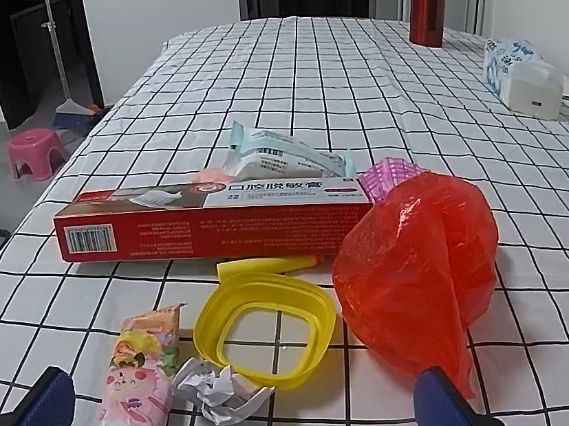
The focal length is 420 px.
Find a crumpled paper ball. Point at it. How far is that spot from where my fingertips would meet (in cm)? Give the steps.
Where the fingertips would meet: pixel (248, 381), depth ≈ 12.9 cm
Crumpled paper ball: pixel (222, 391), depth ≈ 18.3 cm
Forward = object depth - fingertip depth = 18.3 - 12.9 = 5.4 cm
Right of the fingertips ≈ -1.1 cm
Down from the fingertips ≈ 2.0 cm
Total distance = √(forward² + right² + down²) = √(5.4² + (-1.1)² + 2.0²) = 5.9 cm
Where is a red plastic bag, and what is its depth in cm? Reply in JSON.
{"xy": [422, 277], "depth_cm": 16.8}
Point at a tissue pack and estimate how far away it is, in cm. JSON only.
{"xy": [521, 75], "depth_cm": 44.1}
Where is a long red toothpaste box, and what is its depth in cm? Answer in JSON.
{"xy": [215, 222], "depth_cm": 26.3}
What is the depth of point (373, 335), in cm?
19.1
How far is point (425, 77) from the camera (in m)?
0.570
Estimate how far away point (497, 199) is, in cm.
32.5
